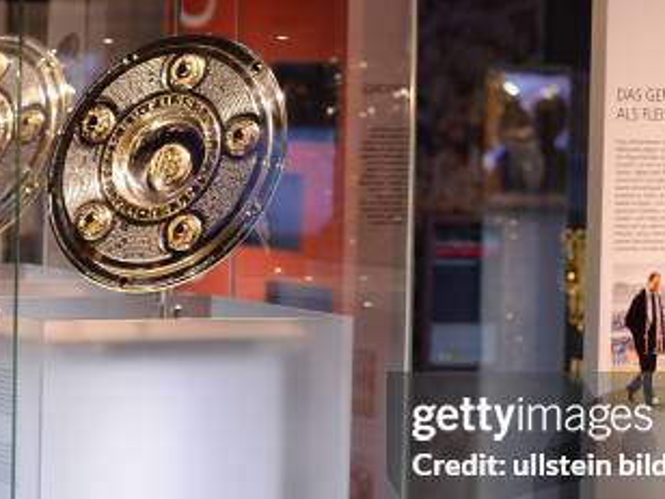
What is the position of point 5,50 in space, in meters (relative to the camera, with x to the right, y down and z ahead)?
(-0.58, -0.35, 4.35)

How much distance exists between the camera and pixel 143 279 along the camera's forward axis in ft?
13.6

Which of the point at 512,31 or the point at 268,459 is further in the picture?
the point at 512,31

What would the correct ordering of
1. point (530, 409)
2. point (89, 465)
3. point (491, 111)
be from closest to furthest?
point (89, 465), point (530, 409), point (491, 111)

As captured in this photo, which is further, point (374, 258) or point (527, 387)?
point (527, 387)

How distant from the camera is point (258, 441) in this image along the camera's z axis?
416 centimetres

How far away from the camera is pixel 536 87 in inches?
303

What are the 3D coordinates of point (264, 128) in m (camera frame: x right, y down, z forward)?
(-0.11, -0.20, 4.14)

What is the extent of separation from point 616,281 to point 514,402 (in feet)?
1.05

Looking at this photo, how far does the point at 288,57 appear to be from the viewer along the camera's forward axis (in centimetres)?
418

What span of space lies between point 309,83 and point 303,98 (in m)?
0.05

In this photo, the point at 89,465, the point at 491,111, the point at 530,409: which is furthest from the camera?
the point at 491,111

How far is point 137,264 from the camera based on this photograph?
163 inches

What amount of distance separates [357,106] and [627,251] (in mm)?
879

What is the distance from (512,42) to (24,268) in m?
4.07

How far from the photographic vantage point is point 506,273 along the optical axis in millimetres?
7638

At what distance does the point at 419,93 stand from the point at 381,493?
3.64m

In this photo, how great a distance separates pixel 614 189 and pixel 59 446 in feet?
4.60

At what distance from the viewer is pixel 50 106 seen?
4182mm

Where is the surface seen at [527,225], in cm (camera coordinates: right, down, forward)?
(61, -7, 771)

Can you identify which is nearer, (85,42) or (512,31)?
(85,42)

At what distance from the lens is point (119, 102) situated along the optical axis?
4.17 meters

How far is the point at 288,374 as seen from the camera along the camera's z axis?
416 centimetres
